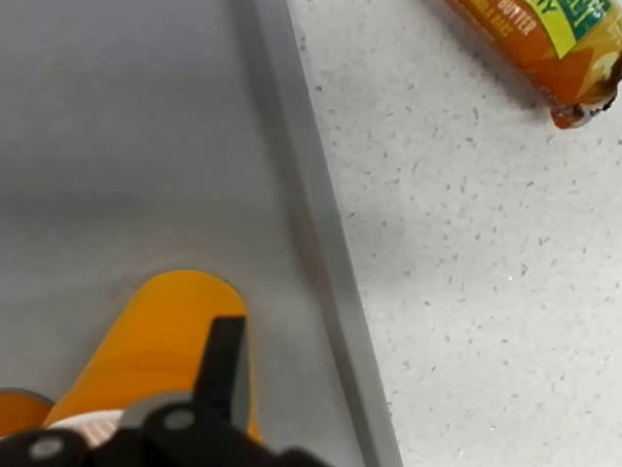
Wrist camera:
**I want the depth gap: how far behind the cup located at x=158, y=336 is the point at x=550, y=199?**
Around 49 millimeters

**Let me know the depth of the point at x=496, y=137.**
Around 313 millimeters

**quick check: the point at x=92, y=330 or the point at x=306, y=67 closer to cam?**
The point at x=306, y=67

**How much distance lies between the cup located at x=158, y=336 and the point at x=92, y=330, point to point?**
Around 90 millimeters

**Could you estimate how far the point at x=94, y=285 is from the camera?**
Around 342 millimeters

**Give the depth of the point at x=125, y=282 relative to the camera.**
Around 341 millimeters

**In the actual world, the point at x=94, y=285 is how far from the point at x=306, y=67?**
Around 139 millimeters

